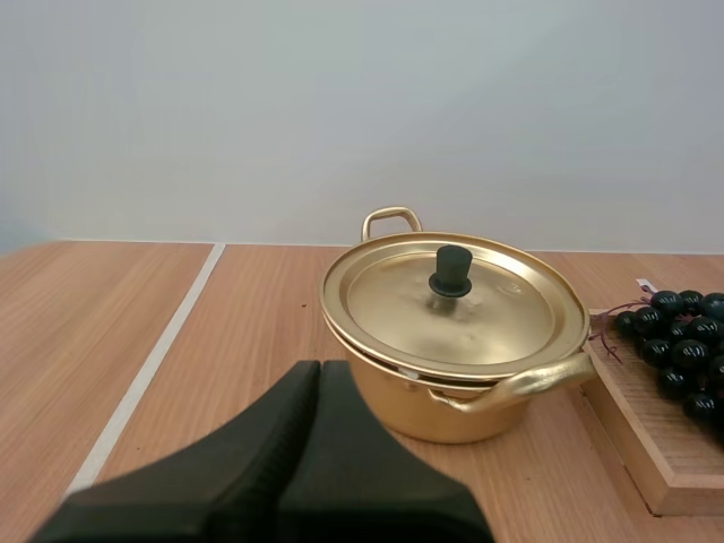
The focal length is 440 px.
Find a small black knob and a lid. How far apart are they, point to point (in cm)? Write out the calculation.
Small black knob: at (448, 282), depth ~ 27.9 cm
Lid: at (448, 306), depth ~ 27.3 cm
Gap in the image plane ~ 1.5 cm
Depth gap = 27.9 - 27.3 = 0.6 cm
Straight-line distance = sqrt(gap in the image plane**2 + depth gap**2) = sqrt(1.5**2 + 0.6**2) = 1.6 cm
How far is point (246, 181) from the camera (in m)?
0.460
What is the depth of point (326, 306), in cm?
27.2
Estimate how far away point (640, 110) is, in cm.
42.7
